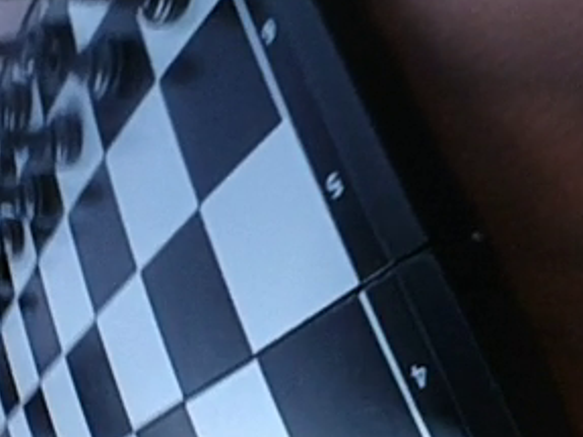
Next: point (360, 96) or point (228, 316), which is closer to the camera? Point (360, 96)
How far is point (169, 246) from me, looking through this camera, in cm? Around 15.4 cm
Please verify whether the lens is less than 20 cm from point (285, 129). Yes
